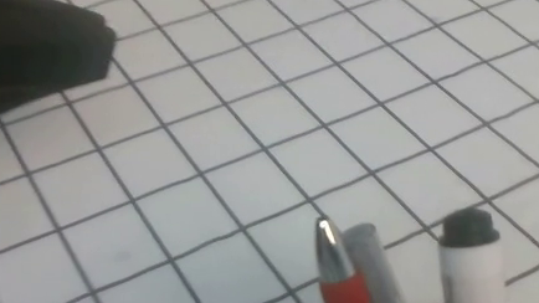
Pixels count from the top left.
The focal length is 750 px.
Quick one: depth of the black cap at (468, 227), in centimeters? 19.7 centimeters.
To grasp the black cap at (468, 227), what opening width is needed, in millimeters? 13 millimeters.
